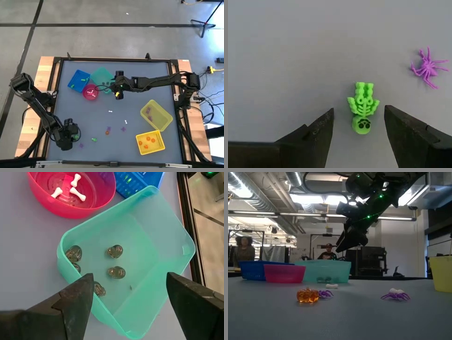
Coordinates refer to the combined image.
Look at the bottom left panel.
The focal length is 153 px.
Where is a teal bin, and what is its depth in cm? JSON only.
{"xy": [171, 256], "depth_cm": 27.3}
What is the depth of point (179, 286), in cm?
8.6
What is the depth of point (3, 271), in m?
0.16
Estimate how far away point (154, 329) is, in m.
0.24
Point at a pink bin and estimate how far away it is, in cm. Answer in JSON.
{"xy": [101, 200], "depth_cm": 23.1}
